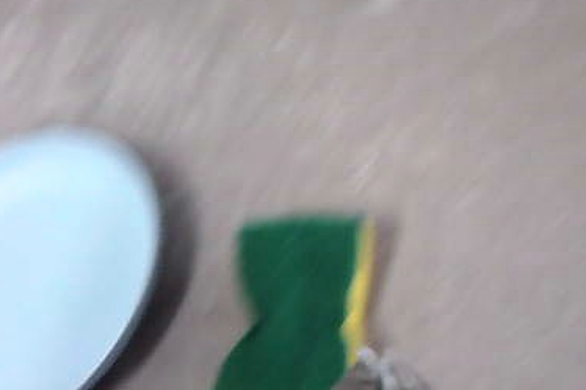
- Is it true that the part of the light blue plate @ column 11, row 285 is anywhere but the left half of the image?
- No
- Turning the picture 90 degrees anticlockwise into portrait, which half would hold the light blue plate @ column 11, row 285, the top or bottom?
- Bottom
